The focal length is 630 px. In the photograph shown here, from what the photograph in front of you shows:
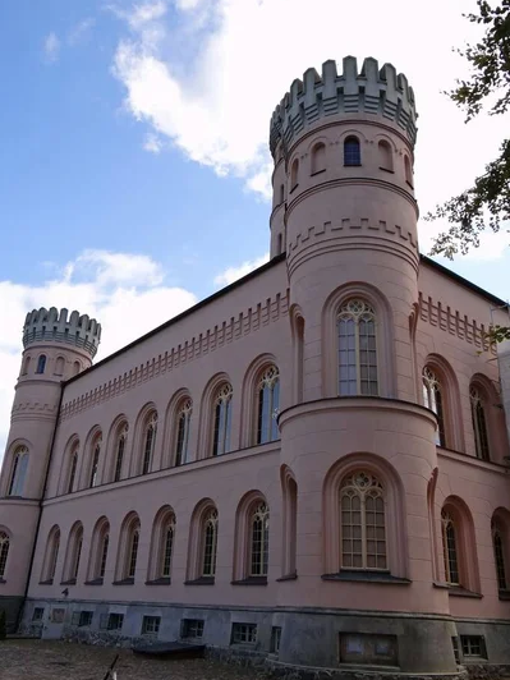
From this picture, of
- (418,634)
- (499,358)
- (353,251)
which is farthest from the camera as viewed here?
(499,358)

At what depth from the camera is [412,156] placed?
60.7 feet

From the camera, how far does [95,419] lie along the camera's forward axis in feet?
92.5

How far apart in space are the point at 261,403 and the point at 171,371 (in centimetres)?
561

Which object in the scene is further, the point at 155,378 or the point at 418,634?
the point at 155,378

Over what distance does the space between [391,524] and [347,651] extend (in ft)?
8.90

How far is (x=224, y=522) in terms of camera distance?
18.1 metres

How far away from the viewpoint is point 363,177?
16807 millimetres

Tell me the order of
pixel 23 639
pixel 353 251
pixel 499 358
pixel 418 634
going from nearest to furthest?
pixel 418 634 < pixel 353 251 < pixel 499 358 < pixel 23 639

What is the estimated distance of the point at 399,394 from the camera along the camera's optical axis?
14750 mm

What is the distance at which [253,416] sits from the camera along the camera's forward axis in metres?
18.9

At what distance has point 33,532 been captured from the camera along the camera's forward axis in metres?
29.9

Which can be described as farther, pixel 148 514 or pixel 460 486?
pixel 148 514

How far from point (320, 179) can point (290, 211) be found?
1.28m

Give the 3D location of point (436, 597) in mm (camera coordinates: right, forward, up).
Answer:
(3826, 13339, -5430)

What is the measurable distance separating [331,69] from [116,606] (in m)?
18.8

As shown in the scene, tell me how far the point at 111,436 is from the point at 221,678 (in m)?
14.5

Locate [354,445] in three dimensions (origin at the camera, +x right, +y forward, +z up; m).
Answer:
(2.21, 13.98, -2.34)

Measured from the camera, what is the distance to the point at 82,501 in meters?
26.7

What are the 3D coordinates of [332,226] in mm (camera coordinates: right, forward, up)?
(2039, 16389, 2961)

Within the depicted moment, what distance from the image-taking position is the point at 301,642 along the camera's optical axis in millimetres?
12748

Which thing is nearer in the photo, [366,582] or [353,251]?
[366,582]

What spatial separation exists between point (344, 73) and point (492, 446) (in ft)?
38.4
